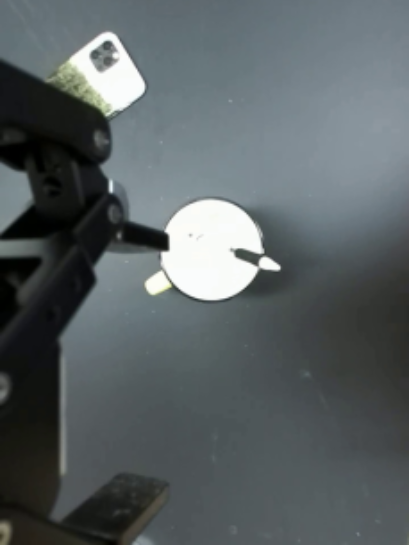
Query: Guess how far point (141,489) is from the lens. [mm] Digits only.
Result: 149
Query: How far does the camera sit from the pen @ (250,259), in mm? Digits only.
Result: 366
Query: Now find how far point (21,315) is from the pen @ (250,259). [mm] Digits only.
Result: 301
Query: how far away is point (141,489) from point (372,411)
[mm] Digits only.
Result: 373
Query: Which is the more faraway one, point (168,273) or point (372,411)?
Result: point (372,411)
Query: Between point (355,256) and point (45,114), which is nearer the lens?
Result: point (45,114)
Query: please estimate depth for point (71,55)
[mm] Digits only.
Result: 467
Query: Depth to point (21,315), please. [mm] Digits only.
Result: 75
